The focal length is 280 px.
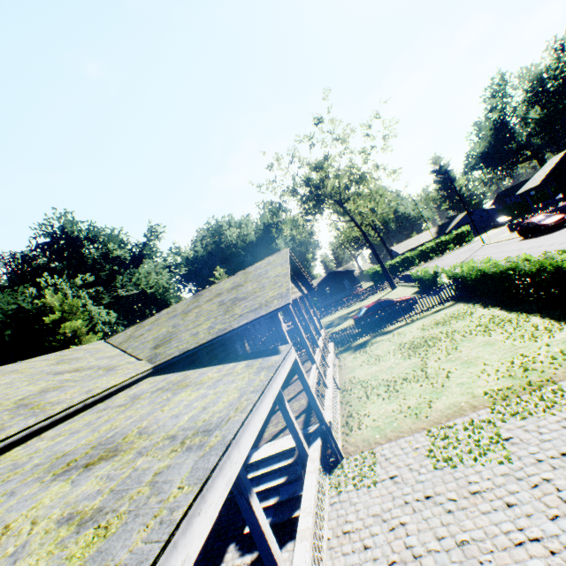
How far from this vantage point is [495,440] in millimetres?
5902

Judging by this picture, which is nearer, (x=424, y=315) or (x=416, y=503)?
(x=416, y=503)

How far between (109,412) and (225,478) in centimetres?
363

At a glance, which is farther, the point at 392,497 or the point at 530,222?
the point at 530,222

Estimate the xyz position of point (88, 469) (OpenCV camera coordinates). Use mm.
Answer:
(-2138, 2051, 3117)

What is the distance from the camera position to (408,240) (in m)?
73.2

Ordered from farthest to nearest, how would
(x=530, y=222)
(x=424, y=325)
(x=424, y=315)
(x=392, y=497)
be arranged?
(x=530, y=222) > (x=424, y=315) > (x=424, y=325) > (x=392, y=497)

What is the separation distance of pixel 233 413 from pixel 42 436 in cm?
370

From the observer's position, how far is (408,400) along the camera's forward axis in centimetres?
909

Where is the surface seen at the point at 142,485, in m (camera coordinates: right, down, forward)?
(-1.25, 1.81, 2.52)

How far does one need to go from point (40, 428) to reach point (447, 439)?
8592mm

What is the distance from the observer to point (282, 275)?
31.4 ft

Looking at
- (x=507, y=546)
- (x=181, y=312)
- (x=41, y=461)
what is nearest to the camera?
(x=41, y=461)

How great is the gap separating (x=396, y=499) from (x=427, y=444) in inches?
66.4

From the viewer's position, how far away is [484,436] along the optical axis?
624cm

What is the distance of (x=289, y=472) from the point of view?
698cm

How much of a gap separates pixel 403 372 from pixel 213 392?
897cm

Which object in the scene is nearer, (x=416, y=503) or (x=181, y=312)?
(x=416, y=503)

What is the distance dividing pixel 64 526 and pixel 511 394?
901 centimetres

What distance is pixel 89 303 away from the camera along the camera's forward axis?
1385 inches

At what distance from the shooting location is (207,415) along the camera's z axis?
3848mm

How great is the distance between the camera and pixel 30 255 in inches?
1631

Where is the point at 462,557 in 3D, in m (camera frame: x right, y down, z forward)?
(2.66, 4.07, 4.20)
